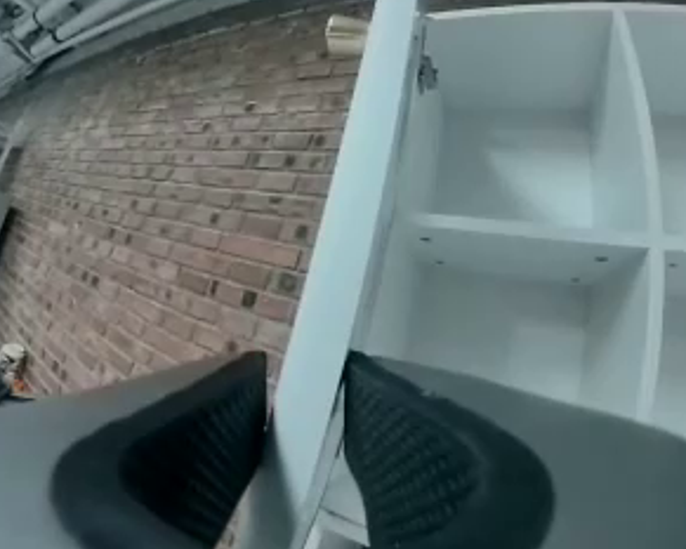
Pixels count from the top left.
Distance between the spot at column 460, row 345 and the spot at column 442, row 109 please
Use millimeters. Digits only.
411

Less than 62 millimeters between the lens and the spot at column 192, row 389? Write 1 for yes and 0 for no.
0

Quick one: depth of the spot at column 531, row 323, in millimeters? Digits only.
512

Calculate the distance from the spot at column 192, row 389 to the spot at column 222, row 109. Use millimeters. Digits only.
1084

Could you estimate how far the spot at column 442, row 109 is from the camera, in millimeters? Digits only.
603

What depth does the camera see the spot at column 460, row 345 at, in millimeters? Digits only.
546

